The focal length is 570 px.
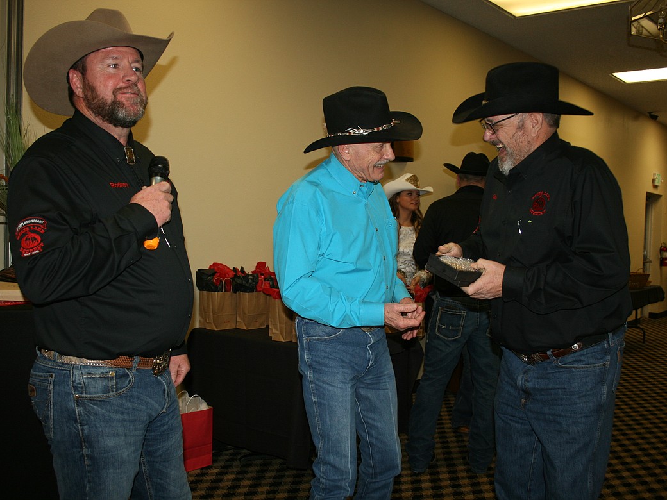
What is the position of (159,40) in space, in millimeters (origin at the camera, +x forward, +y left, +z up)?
(1907, 575, 694)

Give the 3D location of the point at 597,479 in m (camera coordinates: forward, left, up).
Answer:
(1.85, -0.86, -0.75)

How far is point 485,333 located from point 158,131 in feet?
7.31

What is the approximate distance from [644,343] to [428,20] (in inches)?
218

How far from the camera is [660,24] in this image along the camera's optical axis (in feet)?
13.8

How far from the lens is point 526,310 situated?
1884 millimetres

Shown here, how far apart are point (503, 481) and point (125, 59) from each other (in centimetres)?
192

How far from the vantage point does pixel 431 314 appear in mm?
3449

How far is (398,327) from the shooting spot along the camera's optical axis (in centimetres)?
192

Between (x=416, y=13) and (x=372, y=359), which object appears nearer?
(x=372, y=359)

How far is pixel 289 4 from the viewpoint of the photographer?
4.03 m

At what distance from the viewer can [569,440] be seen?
1.81m

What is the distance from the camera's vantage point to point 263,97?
12.8 ft

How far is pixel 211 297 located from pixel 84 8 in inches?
64.5

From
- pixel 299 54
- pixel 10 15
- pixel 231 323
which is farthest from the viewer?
pixel 299 54

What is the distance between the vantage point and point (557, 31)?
6242 mm

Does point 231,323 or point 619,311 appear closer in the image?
point 619,311

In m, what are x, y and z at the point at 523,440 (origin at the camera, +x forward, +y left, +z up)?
(1.98, -0.66, -0.66)

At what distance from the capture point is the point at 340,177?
208cm

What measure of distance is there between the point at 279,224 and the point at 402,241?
97.7 inches

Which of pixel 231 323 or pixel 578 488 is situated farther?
pixel 231 323

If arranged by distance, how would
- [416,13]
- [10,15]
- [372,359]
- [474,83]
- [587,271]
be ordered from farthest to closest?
[474,83] → [416,13] → [10,15] → [372,359] → [587,271]

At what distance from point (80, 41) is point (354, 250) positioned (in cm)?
108
